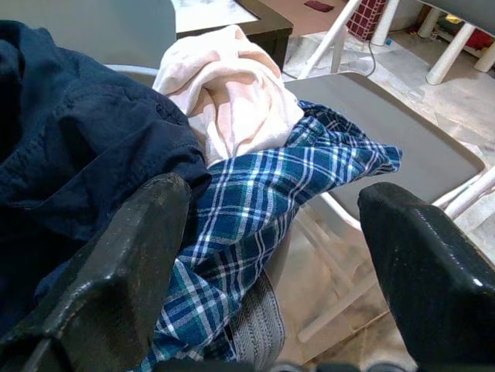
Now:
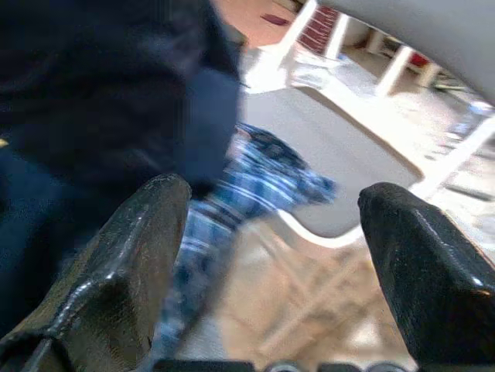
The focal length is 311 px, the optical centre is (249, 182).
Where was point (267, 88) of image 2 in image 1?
[313, 75]
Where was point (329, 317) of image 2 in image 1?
[369, 309]
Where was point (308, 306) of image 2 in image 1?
[348, 297]
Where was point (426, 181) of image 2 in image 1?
[486, 170]
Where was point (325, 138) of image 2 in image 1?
[373, 125]
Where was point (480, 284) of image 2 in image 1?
on the gripper
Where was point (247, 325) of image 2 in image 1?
[286, 312]
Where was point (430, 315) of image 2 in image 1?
on the gripper
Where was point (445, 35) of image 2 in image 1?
out of view
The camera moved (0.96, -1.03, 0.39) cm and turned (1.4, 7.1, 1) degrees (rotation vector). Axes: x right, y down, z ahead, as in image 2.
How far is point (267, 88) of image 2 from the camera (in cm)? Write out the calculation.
Same point in image 1: (313, 75)
Lens distortion: small
With the camera's turn undone = (313, 75) rotated by (-1.4, -7.1, -1) degrees = (272, 84)
Disparity in x = 272 − 267 = 5 px, too small to triangulate
Depth ≈ 68.8 cm
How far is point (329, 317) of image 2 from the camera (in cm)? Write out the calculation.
Same point in image 1: (369, 309)
Lens distortion: small
With the camera's turn undone = (369, 309) rotated by (-1.4, -7.1, -1) degrees = (330, 311)
Disparity in y = 311 − 317 = -6 px, too small to triangulate
Depth ≈ 80.0 cm
